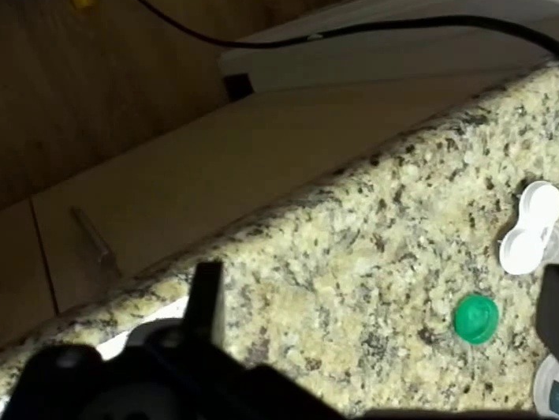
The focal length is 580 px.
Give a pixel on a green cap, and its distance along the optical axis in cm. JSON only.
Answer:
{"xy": [475, 318], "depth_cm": 38.8}

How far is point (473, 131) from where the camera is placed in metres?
0.37

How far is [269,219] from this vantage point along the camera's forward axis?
1.079 ft

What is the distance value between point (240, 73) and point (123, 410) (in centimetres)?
106.9

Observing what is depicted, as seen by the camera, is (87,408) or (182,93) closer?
(87,408)

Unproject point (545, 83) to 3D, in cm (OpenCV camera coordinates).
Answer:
(17.8, -8.5, 38.8)

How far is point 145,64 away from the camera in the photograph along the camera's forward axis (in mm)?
1164

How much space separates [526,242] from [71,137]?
94.6 centimetres

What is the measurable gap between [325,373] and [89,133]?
3.025 ft

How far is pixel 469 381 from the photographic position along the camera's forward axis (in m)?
0.40

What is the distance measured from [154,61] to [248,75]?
213 millimetres

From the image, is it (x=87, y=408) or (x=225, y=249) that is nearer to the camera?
(x=87, y=408)

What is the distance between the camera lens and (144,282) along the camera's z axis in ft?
0.98

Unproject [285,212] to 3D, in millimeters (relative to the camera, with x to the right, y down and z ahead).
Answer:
(4, 2, 331)

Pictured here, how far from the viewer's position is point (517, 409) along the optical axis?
0.42 metres

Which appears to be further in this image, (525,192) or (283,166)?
(283,166)

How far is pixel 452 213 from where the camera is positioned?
0.37 metres

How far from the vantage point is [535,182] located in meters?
0.39
